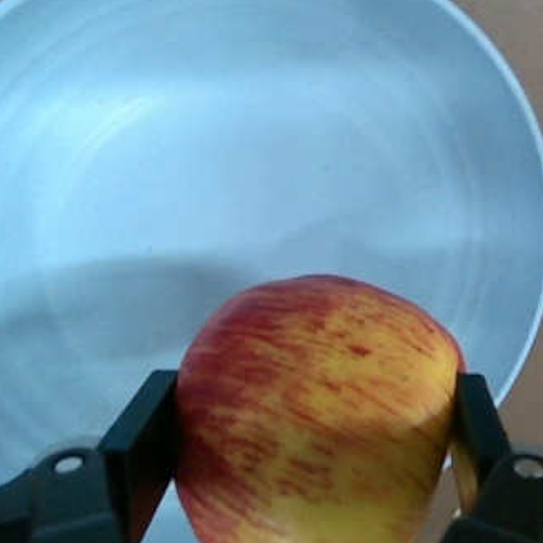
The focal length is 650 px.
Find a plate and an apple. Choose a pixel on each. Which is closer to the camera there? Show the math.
Plate: at (197, 115), depth ≈ 19.1 cm
Apple: at (315, 390), depth ≈ 12.3 cm
Depths: 12.3 < 19.1
Answer: apple
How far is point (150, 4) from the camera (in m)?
0.173
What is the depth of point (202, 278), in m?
0.205
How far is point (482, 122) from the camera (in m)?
0.208
